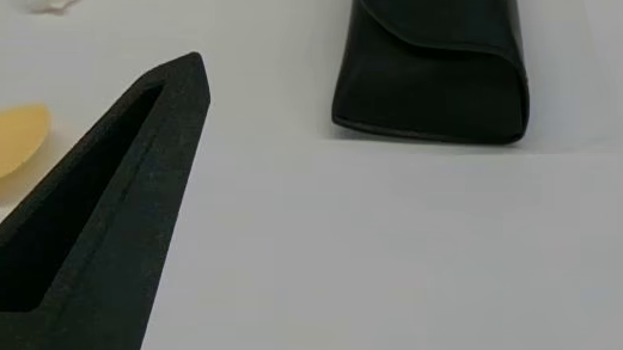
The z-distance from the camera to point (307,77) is 30.8 centimeters.
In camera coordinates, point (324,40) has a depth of 32.6 centimeters.
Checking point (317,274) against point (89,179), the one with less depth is point (89,179).
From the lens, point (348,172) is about 26.5 centimeters away.
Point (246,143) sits 28.3 centimeters from the camera.
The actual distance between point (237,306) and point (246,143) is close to 7.2 centimeters.
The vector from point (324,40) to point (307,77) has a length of 2.6 centimeters.
